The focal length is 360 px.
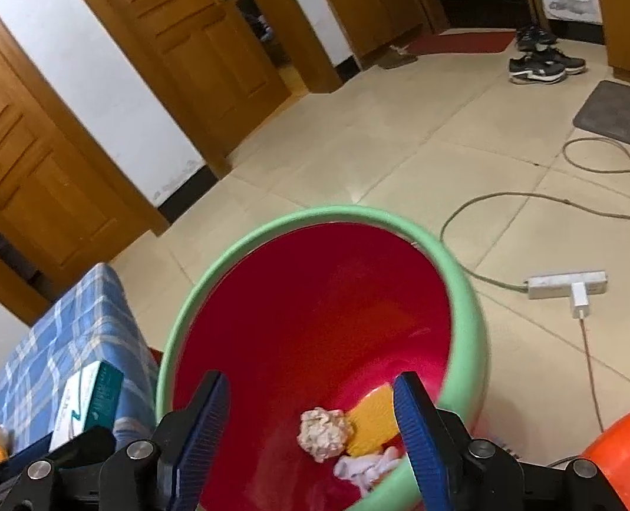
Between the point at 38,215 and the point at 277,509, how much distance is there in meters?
2.157

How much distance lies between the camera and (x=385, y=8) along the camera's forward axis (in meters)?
2.016

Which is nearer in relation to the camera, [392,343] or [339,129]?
[392,343]

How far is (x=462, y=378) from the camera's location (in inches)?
5.57

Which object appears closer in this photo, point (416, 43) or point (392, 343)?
point (392, 343)

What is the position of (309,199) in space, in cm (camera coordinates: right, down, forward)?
(-2.0, -21.0, 136.4)

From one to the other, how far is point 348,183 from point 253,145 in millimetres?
952

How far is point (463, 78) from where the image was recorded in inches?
59.84

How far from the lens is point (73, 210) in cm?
173.3

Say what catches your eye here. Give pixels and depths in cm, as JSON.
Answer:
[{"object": "crumpled paper ball", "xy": [323, 434], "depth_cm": 36.6}, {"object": "power strip", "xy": [564, 284], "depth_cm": 62.0}, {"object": "bin", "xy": [323, 353], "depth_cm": 38.1}, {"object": "yellow scrap", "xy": [373, 421], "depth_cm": 37.4}, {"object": "white wad", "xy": [368, 467], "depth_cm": 33.6}]

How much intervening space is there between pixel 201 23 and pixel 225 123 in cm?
68.1

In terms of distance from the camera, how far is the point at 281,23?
191.1 cm

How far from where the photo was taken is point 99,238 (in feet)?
6.151

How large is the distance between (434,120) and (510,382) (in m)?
1.103

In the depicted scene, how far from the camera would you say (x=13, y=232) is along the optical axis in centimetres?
163.1

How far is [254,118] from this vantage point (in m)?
2.231

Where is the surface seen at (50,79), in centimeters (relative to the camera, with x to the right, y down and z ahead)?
(-121.1, -84.4, 120.4)

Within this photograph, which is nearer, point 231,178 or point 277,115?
point 231,178
